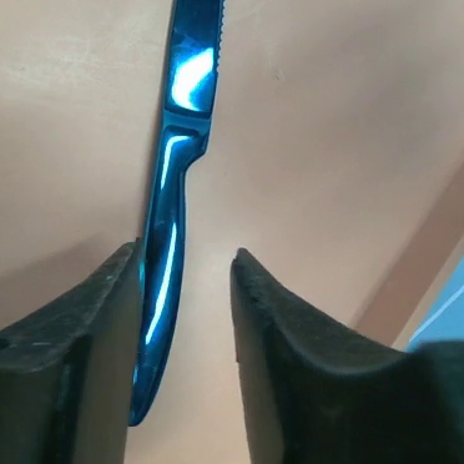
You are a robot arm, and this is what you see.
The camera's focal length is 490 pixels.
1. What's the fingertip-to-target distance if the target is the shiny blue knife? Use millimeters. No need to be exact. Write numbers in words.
eighty-one millimetres
